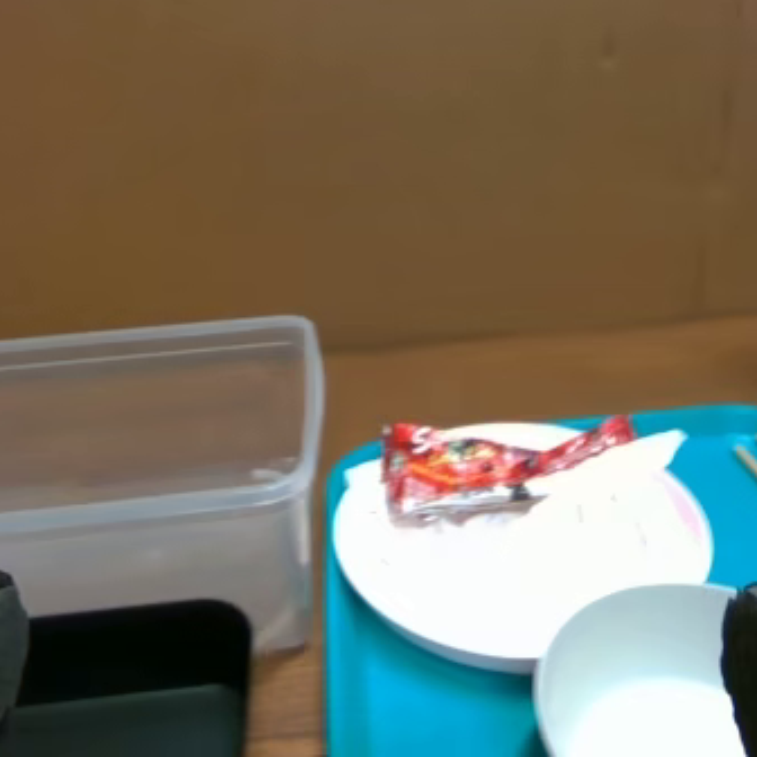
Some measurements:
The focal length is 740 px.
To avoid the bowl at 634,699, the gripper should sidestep left.
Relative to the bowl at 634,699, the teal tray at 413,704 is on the left in the image.
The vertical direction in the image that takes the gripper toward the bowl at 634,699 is down.
